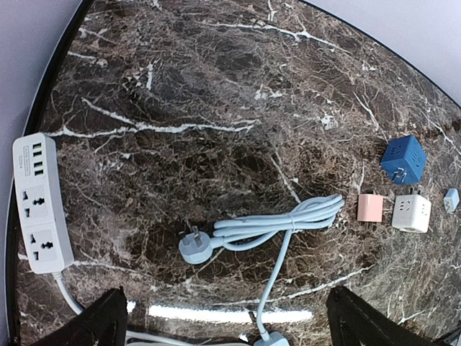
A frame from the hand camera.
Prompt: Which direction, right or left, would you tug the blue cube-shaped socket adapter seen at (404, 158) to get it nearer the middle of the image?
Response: left

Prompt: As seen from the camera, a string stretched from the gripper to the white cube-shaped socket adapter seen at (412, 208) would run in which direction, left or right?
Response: right

